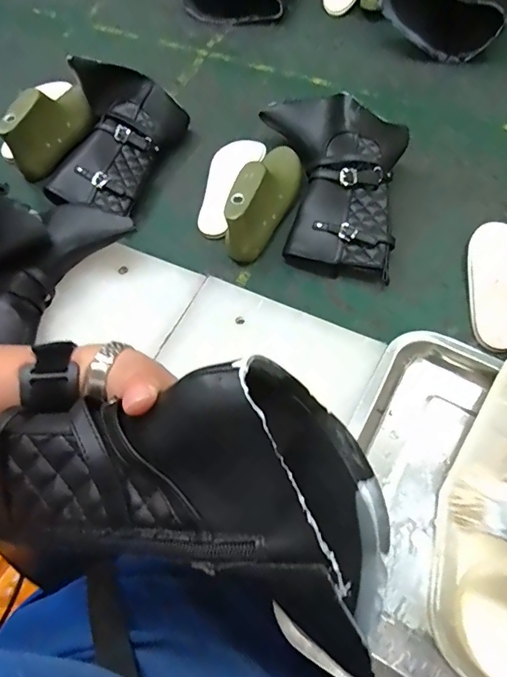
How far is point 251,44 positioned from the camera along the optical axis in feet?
2.585

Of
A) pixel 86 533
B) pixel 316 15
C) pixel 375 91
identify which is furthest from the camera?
pixel 316 15

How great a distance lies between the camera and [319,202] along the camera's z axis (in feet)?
1.876

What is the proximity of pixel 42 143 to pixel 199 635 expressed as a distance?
2.031ft

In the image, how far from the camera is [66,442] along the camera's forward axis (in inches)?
9.67

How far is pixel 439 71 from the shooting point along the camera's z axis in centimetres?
73.3

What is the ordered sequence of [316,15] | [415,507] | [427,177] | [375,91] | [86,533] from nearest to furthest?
[86,533]
[415,507]
[427,177]
[375,91]
[316,15]

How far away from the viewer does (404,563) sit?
36.6 centimetres

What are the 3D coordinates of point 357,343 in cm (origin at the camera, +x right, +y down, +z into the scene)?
(10.3, 0.5, 46.0)

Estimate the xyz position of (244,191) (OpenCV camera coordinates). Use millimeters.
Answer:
(-10, -165, 523)

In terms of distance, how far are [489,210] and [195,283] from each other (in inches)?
15.29

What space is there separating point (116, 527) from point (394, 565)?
0.244m

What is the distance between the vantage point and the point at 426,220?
58.4 centimetres

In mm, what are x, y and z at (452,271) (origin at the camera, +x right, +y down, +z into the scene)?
(234, -79, 548)

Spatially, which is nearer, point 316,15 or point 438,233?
point 438,233

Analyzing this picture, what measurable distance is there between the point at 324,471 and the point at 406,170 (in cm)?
50.9

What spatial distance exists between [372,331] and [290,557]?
0.369m

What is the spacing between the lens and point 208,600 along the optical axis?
399 mm

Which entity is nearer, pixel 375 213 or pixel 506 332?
pixel 506 332

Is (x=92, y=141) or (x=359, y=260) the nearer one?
(x=359, y=260)

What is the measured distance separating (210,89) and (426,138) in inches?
13.74

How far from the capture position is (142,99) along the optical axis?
64.9cm

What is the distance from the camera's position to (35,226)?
1.501 feet
